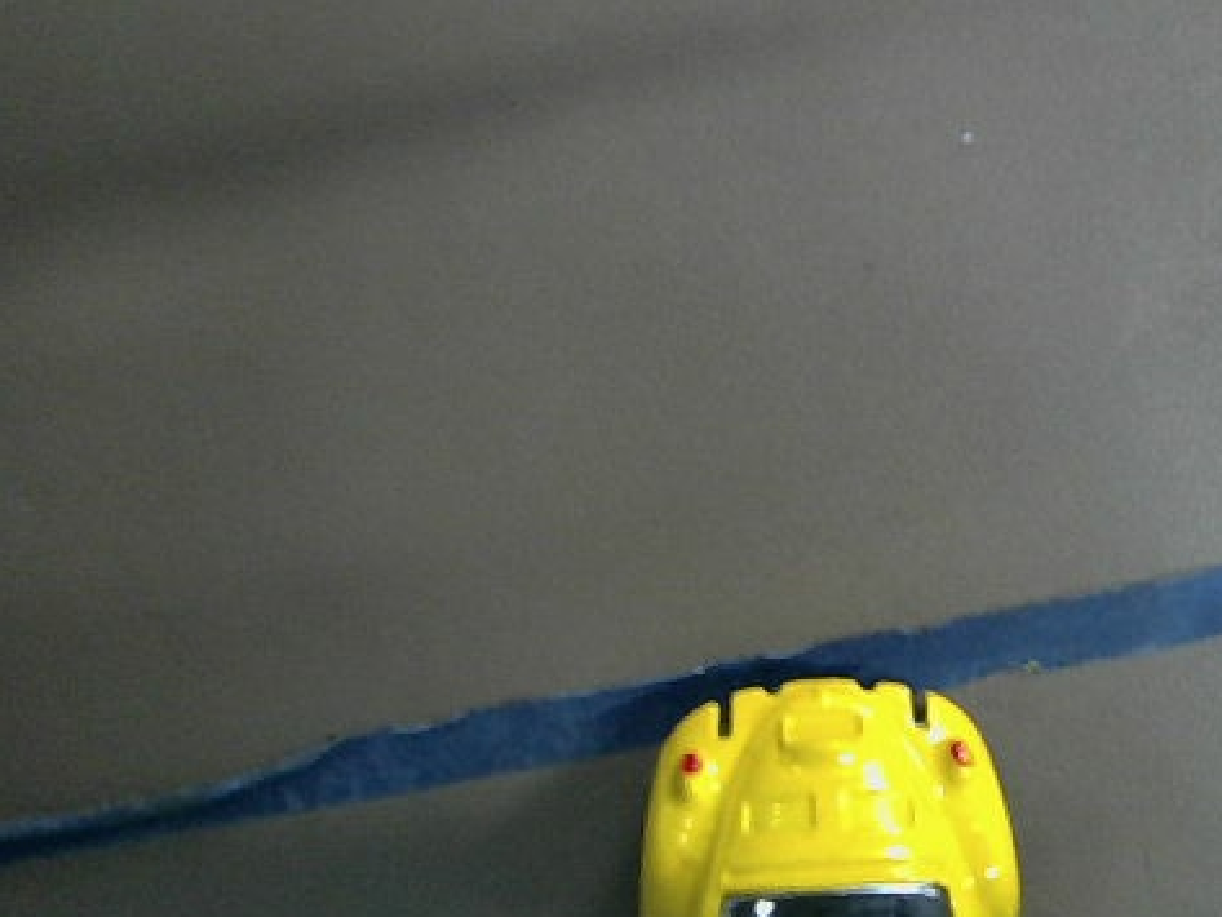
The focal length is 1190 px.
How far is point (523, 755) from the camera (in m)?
0.164
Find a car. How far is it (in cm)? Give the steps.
Pixel: (828, 845)
Opposite edges: (642, 883), (1019, 883)
Span in the image = 1019 - 642 = 377 px
Actual span ≈ 4.5 cm
Depth = focal length × actual span / span in the image = 1190 × 4.5 / 377 = 14.2 cm
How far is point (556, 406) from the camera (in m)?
0.156
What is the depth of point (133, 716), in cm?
16.3
